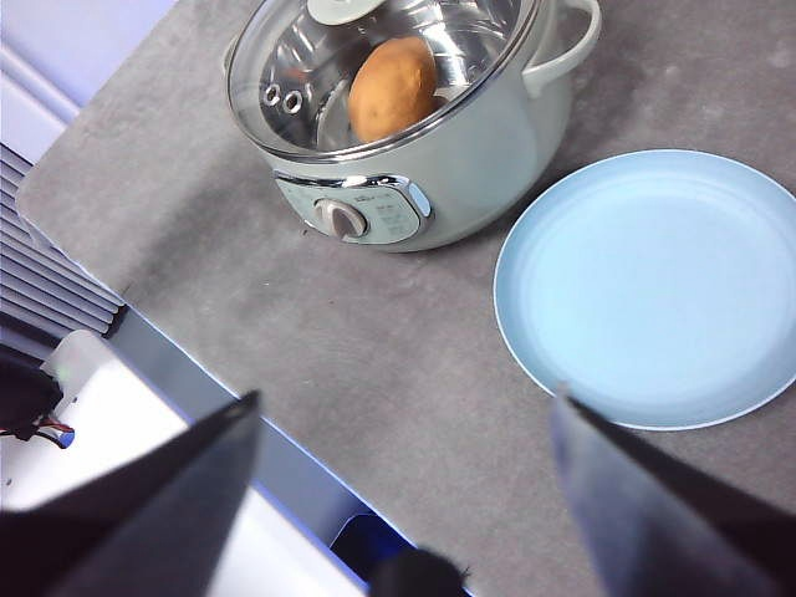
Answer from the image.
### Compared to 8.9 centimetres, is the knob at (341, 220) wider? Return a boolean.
False

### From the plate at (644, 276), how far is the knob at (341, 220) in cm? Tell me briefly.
Roughly 21.3 centimetres in a straight line.

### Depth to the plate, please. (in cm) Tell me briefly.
38.4 centimetres from the camera.

